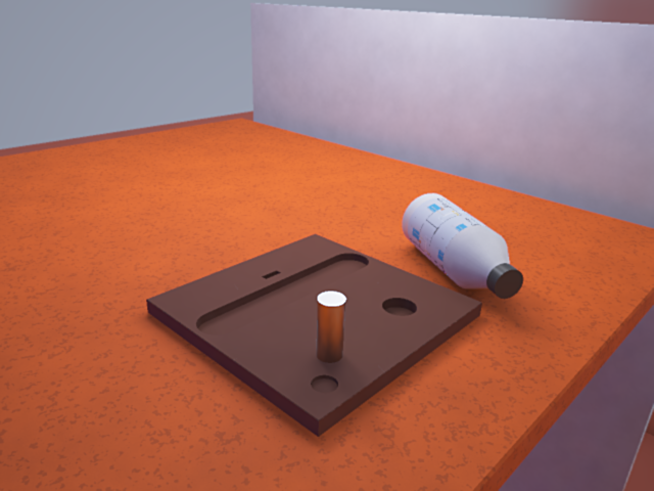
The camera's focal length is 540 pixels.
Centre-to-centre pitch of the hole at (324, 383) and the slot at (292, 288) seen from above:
13.9 cm
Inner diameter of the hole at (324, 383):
1.9 cm
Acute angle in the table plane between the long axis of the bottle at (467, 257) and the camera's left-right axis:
72°
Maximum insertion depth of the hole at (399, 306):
1.0 cm
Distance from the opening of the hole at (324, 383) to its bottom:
0.3 cm
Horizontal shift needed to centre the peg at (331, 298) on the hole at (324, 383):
3.4 cm
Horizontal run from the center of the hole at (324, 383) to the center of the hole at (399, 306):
12.6 cm
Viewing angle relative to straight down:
65°
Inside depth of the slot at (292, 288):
0.8 cm
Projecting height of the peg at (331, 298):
4.9 cm
